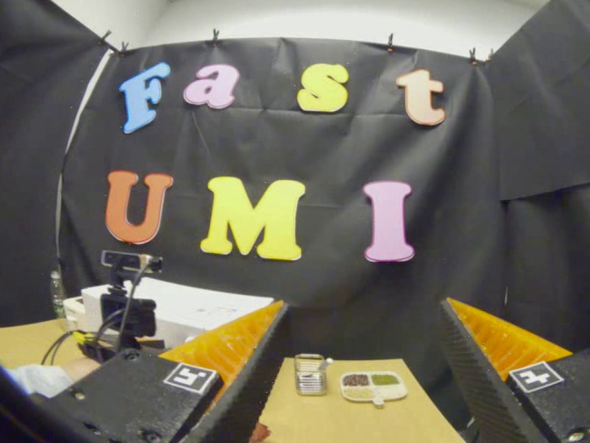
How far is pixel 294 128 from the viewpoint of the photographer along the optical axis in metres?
1.059

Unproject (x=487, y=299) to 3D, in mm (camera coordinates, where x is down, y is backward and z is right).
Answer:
(346, -846, 669)

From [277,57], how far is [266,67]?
0.079m

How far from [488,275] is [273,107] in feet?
3.611

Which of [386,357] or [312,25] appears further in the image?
[312,25]

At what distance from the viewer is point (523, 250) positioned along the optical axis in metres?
0.741

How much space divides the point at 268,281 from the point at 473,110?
1.112m

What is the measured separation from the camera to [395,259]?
0.948 meters

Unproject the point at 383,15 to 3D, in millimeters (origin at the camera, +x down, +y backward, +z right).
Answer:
(-1296, -1173, 427)

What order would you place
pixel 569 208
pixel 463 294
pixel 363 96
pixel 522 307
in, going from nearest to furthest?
pixel 569 208 < pixel 522 307 < pixel 463 294 < pixel 363 96

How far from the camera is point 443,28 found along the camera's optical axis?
1.124m

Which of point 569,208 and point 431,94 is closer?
point 569,208

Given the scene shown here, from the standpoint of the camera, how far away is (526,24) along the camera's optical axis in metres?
0.576

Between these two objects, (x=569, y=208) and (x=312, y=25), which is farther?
(x=312, y=25)

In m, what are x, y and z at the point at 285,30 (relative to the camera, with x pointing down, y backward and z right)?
(-1.074, -1.174, -0.102)

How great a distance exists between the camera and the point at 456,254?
2.995 ft

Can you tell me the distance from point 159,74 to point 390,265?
4.242ft

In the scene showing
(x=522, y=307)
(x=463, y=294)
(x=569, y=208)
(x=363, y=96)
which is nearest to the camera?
(x=569, y=208)

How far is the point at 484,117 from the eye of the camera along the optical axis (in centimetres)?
92.8

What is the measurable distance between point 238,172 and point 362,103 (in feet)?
1.887

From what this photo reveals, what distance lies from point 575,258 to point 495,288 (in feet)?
1.215

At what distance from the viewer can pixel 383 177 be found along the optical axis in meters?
0.996

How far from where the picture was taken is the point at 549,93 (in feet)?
1.860
